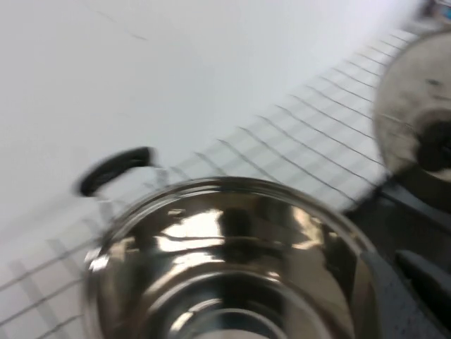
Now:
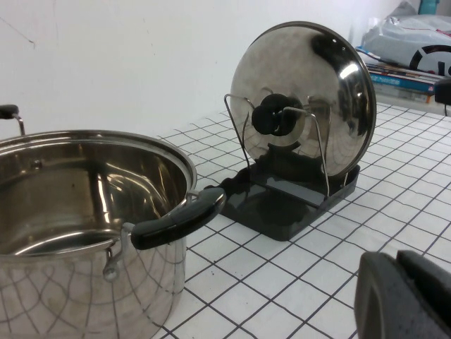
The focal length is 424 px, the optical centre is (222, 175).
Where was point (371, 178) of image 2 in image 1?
out of view
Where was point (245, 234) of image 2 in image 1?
hidden
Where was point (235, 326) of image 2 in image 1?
out of view
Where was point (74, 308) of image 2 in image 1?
out of view
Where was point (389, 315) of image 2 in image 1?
on the gripper
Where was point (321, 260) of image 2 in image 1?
out of view
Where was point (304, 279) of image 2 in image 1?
out of view
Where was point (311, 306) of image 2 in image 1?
out of view
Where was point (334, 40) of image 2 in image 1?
out of view
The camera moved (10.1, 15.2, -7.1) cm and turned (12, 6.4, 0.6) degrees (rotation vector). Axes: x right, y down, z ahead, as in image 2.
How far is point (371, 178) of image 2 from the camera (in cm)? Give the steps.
In image 1: out of view, so can't triangulate
Estimated depth ≈ 69.2 cm
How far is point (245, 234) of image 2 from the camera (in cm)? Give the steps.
In image 1: hidden, so can't triangulate
Estimated depth ≈ 52.5 cm
